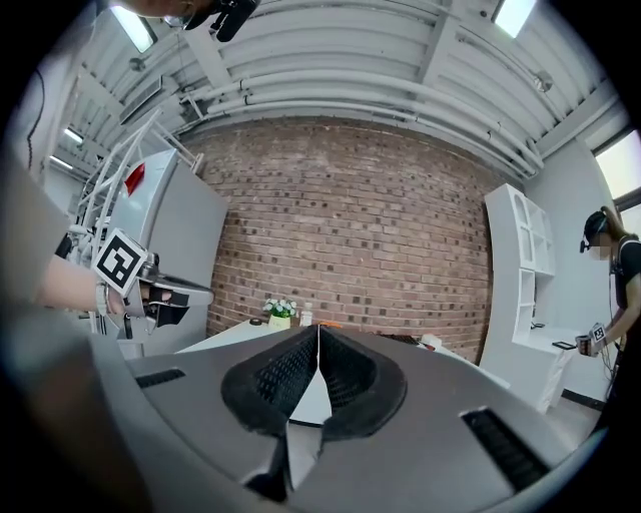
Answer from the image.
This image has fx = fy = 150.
* **the surface at (x=288, y=145) camera range:** 1103 millimetres
* **the surface at (x=327, y=181) camera range:** 1027 millimetres
* **the surface at (x=257, y=293) camera range:** 930 millimetres
* **the surface at (x=215, y=205) camera range:** 836 millimetres
* **the surface at (x=454, y=330) camera range:** 815 millimetres
* **the surface at (x=423, y=212) camera range:** 960 millimetres
* **the surface at (x=269, y=286) distance from viewpoint:** 933 millimetres
